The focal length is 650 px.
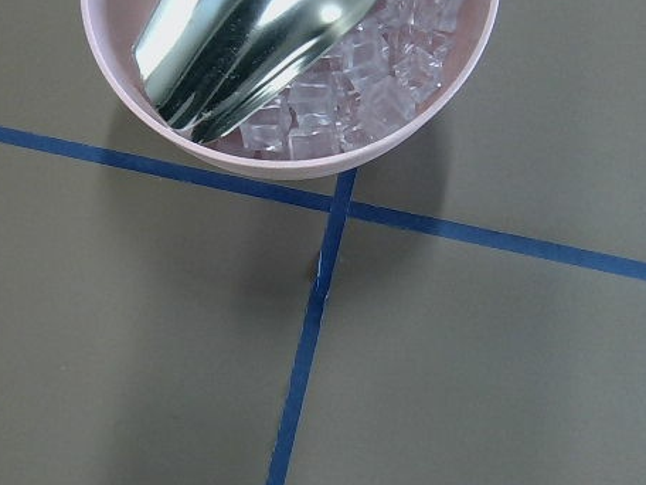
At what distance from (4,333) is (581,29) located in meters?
0.394

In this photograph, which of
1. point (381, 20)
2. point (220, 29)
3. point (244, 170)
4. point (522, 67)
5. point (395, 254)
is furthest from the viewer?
point (522, 67)

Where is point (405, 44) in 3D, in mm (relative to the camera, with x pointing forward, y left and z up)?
(359, -44, 106)

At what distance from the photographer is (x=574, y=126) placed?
403mm

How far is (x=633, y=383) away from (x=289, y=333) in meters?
0.191

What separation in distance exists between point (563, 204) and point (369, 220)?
0.112 m

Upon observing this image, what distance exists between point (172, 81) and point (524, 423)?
263 mm

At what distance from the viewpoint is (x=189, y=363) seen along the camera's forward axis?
36.9 cm

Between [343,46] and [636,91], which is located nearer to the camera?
[343,46]

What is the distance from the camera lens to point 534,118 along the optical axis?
0.404 metres

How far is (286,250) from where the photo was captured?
384 millimetres

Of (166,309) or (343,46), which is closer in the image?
(343,46)

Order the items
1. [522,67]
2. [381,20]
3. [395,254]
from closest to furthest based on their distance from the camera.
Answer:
[381,20] → [395,254] → [522,67]

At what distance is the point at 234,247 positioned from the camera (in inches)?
15.14

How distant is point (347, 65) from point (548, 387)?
0.206m

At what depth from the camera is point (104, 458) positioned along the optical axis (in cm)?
35.6

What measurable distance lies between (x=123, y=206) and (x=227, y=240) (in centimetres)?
6.7

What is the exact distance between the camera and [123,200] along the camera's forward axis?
390 mm

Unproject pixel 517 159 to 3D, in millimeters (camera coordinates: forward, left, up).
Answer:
(398, -115, 49)

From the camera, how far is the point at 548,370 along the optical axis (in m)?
0.370

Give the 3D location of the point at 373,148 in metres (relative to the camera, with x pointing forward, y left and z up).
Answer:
(0.297, -0.022, 0.042)

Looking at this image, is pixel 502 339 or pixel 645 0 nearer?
pixel 502 339

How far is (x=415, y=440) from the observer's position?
1.184 feet
